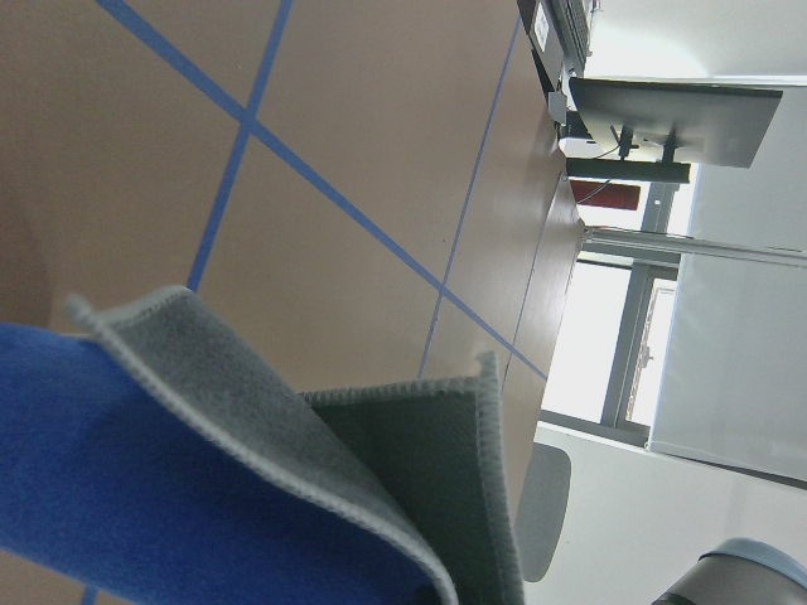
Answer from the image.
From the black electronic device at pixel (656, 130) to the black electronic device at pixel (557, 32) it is 14.1 in.
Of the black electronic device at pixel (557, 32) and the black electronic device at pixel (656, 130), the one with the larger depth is the black electronic device at pixel (557, 32).
